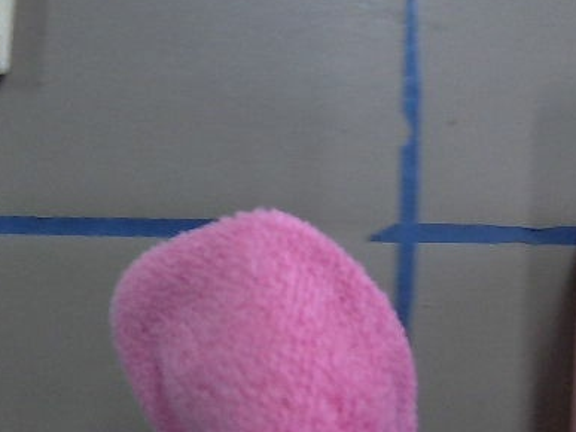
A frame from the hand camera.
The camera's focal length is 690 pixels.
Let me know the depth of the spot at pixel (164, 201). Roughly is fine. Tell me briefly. It's about 36 centimetres away.
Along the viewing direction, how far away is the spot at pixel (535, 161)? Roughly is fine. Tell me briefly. Approximately 37 centimetres.
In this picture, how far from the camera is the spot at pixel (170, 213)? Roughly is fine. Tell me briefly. It's 36 centimetres away.
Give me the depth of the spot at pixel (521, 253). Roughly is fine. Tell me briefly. I'd say 37 centimetres.
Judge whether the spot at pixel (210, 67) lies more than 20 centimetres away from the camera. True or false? true
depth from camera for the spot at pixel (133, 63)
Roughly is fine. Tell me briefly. I'd estimate 36 centimetres.
